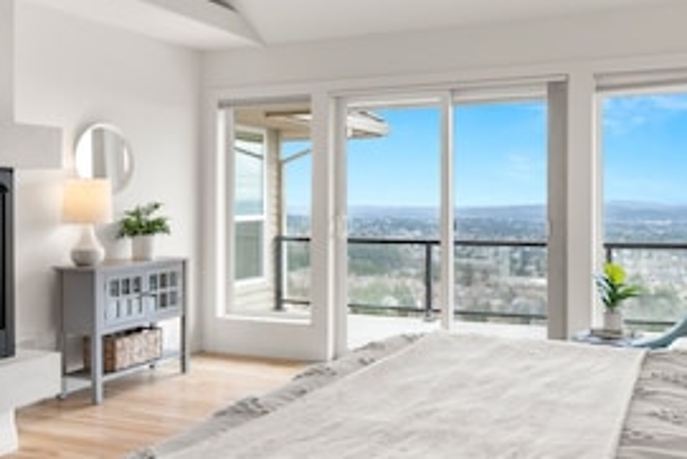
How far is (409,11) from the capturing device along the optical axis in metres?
4.96

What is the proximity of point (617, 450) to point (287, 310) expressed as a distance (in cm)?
491

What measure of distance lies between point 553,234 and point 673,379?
2.89 meters

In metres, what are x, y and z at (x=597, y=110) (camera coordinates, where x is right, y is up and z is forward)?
(1.59, 0.74, 4.62)

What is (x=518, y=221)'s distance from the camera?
16.8 ft

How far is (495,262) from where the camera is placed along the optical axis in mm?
5291

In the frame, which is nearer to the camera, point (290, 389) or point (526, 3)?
point (290, 389)

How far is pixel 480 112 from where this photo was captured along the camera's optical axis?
5148 millimetres

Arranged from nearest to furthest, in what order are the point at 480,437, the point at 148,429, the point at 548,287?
the point at 480,437 < the point at 148,429 < the point at 548,287

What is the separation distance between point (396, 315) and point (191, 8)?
8.70 ft

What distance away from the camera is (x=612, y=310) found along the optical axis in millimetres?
3781

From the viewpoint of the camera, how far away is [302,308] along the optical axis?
20.3 ft

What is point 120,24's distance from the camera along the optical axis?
5.16 metres

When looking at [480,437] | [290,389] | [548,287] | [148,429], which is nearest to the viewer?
[480,437]

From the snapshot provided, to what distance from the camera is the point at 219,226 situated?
6020mm

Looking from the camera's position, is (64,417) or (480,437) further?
(64,417)

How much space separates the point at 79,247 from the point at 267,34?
1.99 m

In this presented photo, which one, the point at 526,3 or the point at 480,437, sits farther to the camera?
the point at 526,3

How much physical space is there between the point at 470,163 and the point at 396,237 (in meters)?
0.83

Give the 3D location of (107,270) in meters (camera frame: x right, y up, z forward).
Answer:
(-1.33, -0.23, 4.64)

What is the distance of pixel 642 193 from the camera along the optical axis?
4.65 metres

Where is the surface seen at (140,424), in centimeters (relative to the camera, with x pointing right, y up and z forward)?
(-102, -100, 415)

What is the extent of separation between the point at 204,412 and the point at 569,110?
2783 mm
